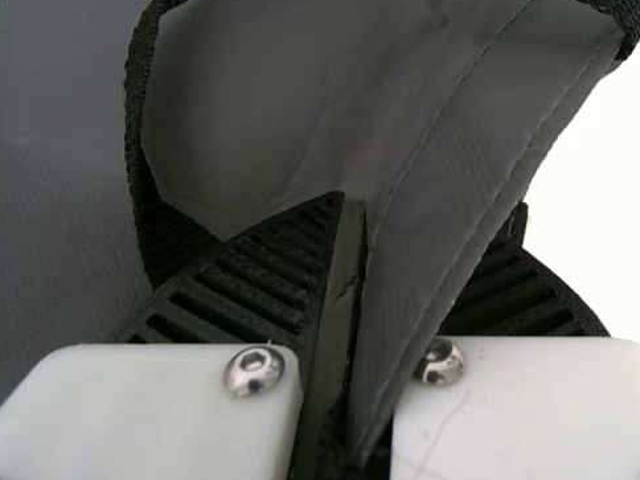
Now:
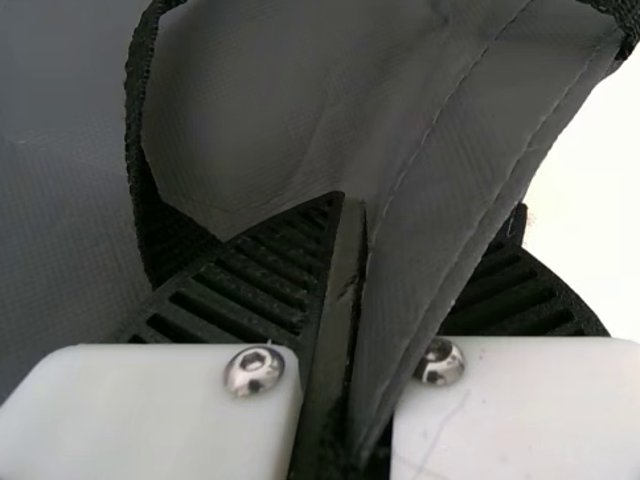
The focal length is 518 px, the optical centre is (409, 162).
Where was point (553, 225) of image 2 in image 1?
[552, 226]
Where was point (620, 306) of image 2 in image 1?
[620, 306]
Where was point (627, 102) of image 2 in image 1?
[628, 103]
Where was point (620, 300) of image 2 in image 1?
[620, 300]
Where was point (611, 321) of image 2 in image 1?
[611, 321]
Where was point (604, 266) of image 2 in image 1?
[605, 266]
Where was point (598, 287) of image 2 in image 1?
[598, 287]
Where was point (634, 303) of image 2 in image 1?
[634, 303]
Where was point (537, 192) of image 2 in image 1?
[537, 192]
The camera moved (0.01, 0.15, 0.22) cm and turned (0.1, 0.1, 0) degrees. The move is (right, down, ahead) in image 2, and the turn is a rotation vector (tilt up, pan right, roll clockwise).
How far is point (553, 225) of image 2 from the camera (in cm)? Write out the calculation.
In image 1: (552, 226)
Lens distortion: small
Corrected for the turn = (552, 226) rotated by (-0.1, -0.1, 0) degrees = (551, 227)
Disparity in x = 551 - 553 = -2 px, too small to triangulate
Depth by eye ≈ 44.2 cm
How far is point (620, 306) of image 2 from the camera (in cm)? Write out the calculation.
In image 1: (620, 306)
Lens distortion: small
Corrected for the turn = (620, 306) rotated by (-0.1, -0.1, 0) degrees = (619, 307)
Disparity in x = 619 - 620 = -1 px, too small to triangulate
Depth by eye ≈ 45.3 cm
